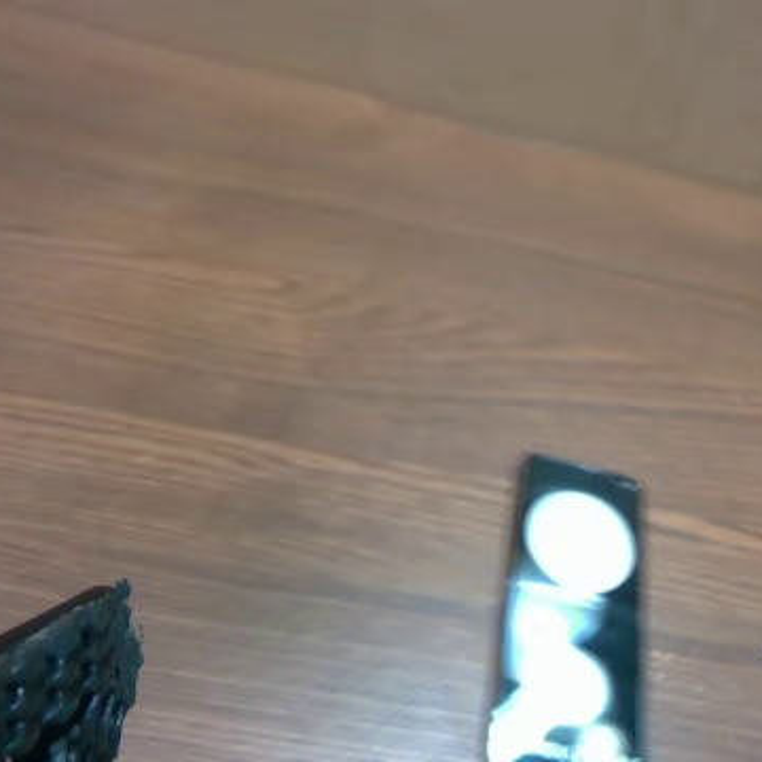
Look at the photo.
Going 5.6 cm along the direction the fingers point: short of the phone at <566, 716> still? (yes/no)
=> yes
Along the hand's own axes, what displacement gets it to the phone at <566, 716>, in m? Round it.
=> 0.04 m right, 0.19 m down, 0.14 m forward
